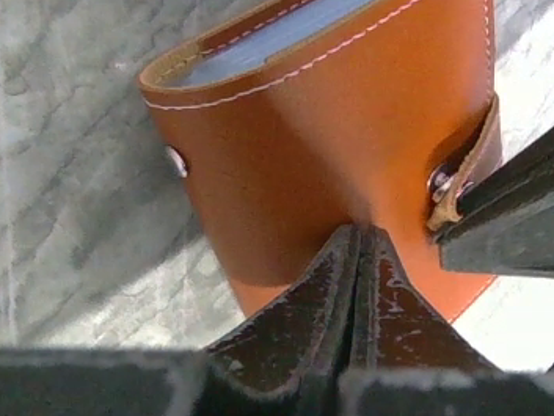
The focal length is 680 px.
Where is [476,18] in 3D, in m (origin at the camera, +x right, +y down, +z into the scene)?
(0.043, -0.041, 0.138)

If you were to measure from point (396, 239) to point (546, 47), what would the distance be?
3.85 inches

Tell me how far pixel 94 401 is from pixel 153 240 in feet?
0.374

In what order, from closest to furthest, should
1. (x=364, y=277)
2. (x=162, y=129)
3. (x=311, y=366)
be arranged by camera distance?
(x=311, y=366) < (x=364, y=277) < (x=162, y=129)

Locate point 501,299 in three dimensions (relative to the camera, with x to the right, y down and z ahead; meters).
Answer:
(0.088, 0.036, 0.259)

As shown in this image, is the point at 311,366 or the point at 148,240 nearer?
the point at 311,366

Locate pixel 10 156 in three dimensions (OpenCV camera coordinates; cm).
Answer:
(-4.4, -0.9, 12.3)

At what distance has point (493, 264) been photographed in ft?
0.512

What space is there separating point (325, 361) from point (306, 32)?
0.248ft

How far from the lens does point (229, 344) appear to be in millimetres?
86

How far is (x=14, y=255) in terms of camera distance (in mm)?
132

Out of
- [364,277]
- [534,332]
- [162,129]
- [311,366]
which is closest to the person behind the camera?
[311,366]

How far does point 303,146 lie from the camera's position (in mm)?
129

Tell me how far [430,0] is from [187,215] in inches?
2.69

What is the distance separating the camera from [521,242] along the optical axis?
0.148 meters

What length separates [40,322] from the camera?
14.1cm

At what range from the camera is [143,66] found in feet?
0.424

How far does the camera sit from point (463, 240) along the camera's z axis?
151 mm

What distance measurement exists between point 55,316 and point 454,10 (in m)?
0.100

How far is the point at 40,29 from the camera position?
0.116 m
